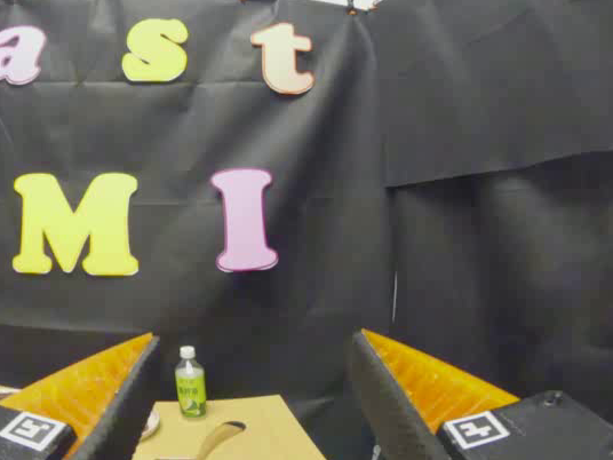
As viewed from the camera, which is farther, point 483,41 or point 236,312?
point 236,312

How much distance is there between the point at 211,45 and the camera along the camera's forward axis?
0.92m

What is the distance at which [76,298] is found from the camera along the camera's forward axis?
791mm

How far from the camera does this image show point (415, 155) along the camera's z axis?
0.97m

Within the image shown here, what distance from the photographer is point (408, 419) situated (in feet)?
0.30

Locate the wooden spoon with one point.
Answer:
(205,449)

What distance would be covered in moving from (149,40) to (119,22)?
4.85 inches

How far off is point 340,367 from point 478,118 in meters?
0.86

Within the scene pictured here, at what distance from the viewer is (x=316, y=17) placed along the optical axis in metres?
1.03

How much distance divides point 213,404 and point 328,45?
3.954ft

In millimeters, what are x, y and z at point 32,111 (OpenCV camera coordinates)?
(-722, -347, 730)

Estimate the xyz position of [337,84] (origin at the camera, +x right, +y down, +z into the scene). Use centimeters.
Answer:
(10.5, -48.7, 101.6)

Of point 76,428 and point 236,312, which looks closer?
point 76,428

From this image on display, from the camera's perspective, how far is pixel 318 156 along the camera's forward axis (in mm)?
1014

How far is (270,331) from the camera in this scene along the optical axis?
3.247ft

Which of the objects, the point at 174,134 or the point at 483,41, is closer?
the point at 483,41

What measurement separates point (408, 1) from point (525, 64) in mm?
488

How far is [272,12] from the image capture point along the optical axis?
3.210 feet
